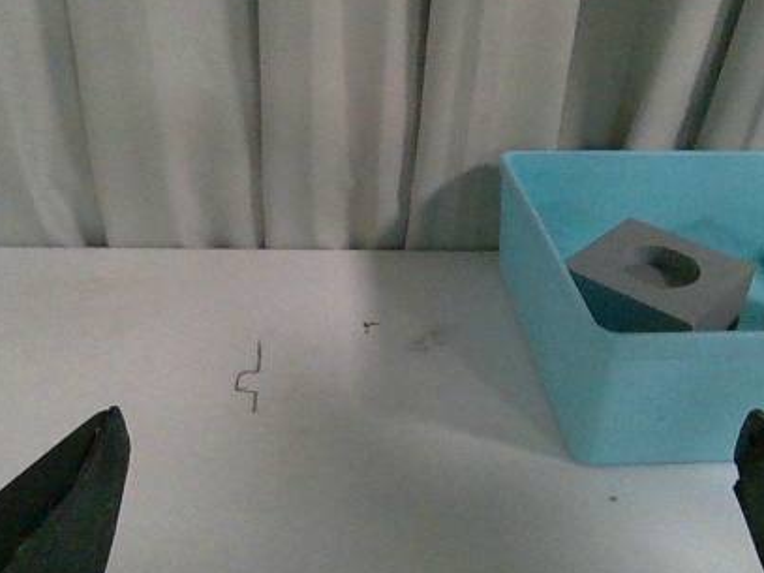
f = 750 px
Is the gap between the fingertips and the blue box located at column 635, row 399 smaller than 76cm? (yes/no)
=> yes
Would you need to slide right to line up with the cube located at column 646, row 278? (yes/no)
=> yes
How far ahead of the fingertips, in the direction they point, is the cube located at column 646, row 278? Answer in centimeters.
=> 32
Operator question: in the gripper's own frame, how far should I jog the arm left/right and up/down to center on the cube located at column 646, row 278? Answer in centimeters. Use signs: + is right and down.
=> [18, 17]
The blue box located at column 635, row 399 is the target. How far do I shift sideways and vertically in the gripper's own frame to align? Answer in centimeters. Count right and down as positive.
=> [15, 20]
